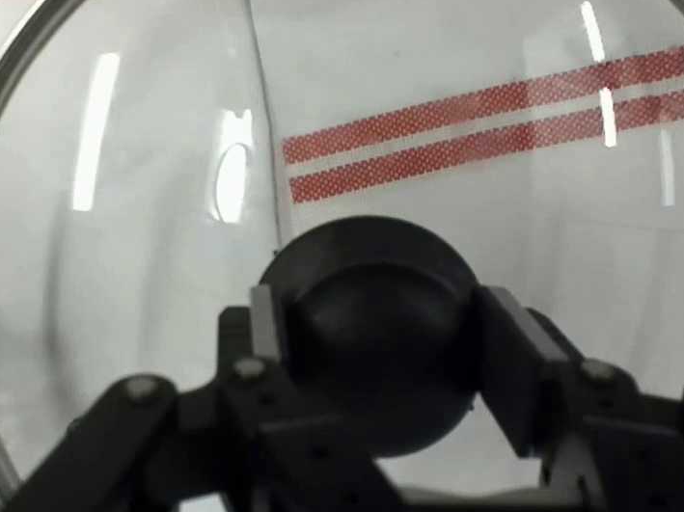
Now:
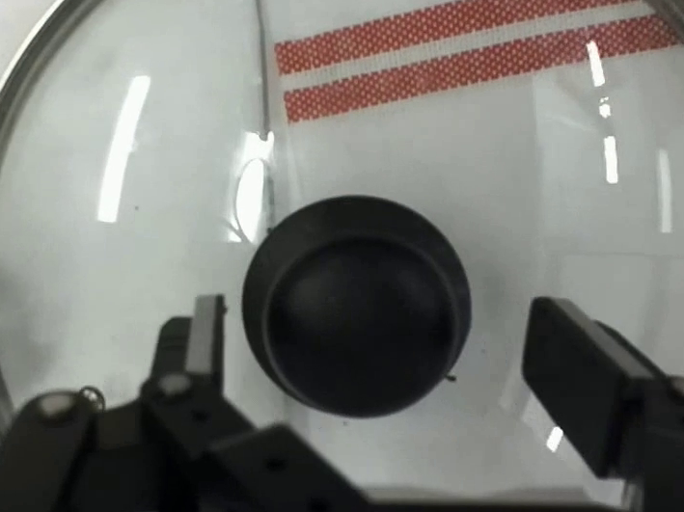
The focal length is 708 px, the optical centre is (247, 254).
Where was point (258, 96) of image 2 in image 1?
[268, 183]
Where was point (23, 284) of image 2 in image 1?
[74, 344]
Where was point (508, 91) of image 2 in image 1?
[475, 173]
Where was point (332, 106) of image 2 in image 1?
[330, 189]
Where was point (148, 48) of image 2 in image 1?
[175, 145]
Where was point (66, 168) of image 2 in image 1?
[108, 245]
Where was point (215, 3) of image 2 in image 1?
[231, 107]
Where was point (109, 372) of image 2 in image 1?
hidden
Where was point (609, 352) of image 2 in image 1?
on the gripper
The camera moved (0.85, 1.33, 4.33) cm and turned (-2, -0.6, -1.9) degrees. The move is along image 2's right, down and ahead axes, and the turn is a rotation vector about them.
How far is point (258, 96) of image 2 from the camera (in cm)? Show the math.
In image 1: (268, 183)
Lens distortion: small
With the camera's turn undone = (268, 183) rotated by (2, 0.6, 1.9) degrees = (278, 159)
Disparity in y = 159 - 96 = 63 px
Pixels from centre = 159 - 254 = -95 px
Depth = (focal length * move down - pixels from centre * move ahead) / disparity = (708 * 1.33 - (-95) * 4.33) / 63 = (941.64 - (-411.35)) / 63 = 1352.99 / 63 = 21.5 cm
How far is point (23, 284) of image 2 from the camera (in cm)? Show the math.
In image 1: (74, 344)
Lens distortion: small
With the camera's turn undone = (74, 344) rotated by (2, 0.6, 1.9) degrees = (80, 313)
Disparity in x = 80 - 23 = 57 px
Pixels from centre = 80 - 247 = -167 px
Depth = (focal length * move right - pixels from centre * move ahead) / disparity = (708 * 0.85 - (-167) * 4.33) / 57 = (601.8 - (-723.11)) / 57 = 1324.91 / 57 = 23.2 cm
